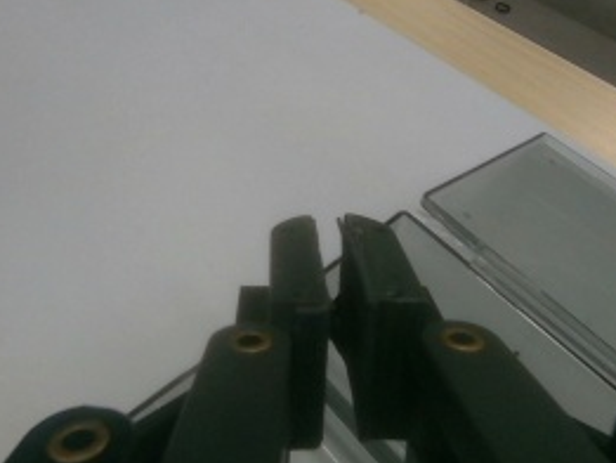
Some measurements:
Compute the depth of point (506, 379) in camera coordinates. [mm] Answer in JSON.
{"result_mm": 64}
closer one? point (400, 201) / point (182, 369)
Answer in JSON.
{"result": "point (182, 369)"}
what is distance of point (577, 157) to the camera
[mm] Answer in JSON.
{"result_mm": 275}
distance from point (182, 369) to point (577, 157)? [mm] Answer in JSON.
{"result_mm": 225}
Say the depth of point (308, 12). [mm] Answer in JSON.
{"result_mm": 348}
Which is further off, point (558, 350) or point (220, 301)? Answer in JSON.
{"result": "point (220, 301)"}
